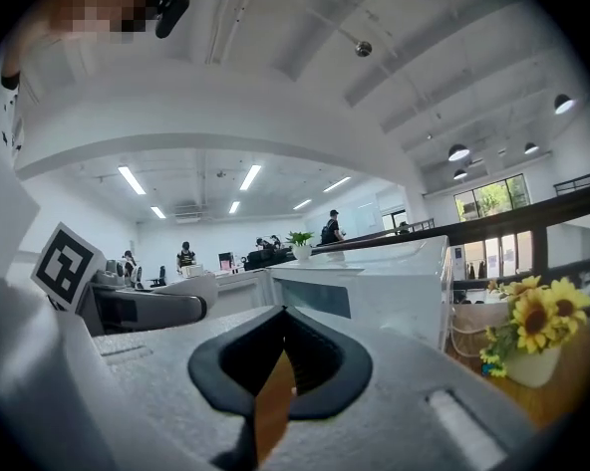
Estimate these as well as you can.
Tell me the distance between the point at <339, 141> and the point at <397, 291>.
A. 2.51 m
B. 23.23 m
C. 11.07 m
D. 5.27 m
A
Depth of the point at <150, 215> from the viewer?
A. 3.79 m
B. 2.09 m
A
In terms of distance to the camera, which is greater: the point at <394, 156> or the point at <339, 141>?
A. the point at <339, 141>
B. the point at <394, 156>
B
Need depth of the point at <397, 291> from the camera.
A. 0.14 m
B. 0.09 m
A
Does the point at <410, 306> lie farther from the camera than the point at <279, 296>?
A. Yes
B. No
B
